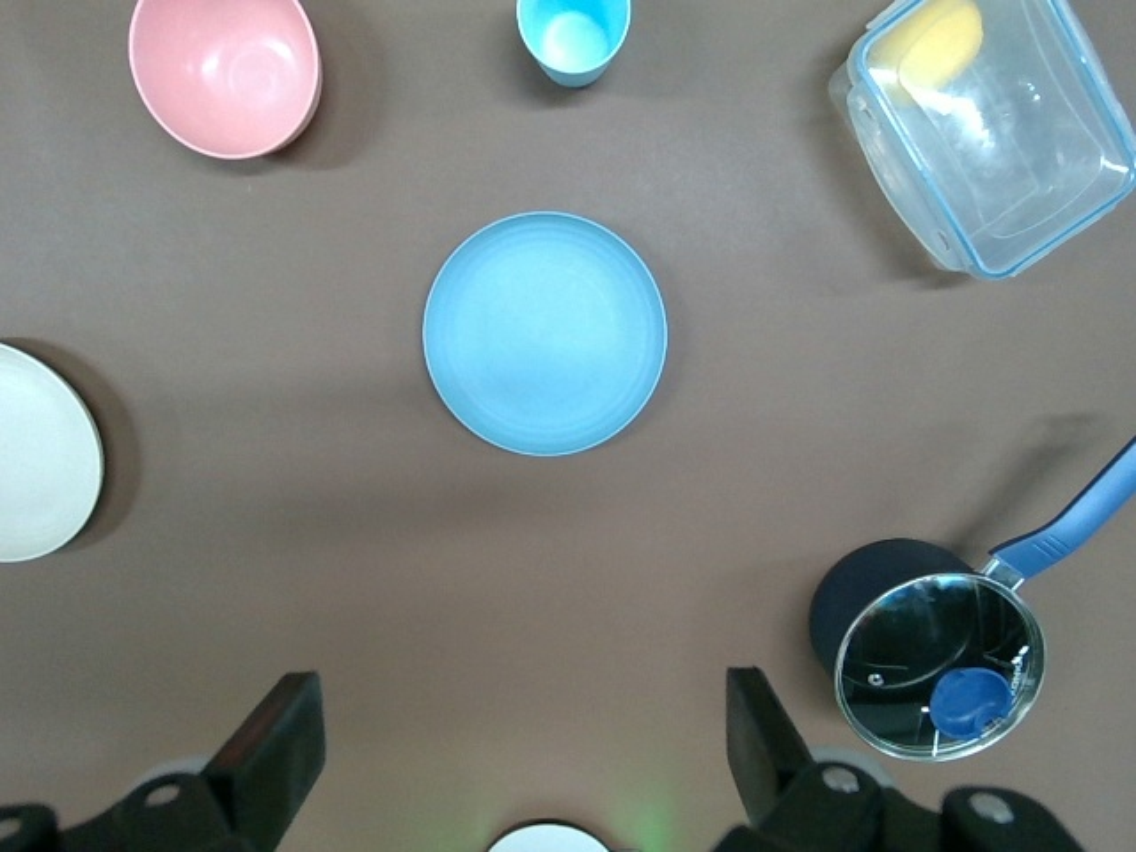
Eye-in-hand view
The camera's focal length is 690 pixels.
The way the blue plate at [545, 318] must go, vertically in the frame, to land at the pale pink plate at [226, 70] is up.
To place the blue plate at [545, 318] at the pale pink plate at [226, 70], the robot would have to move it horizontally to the left in the image.
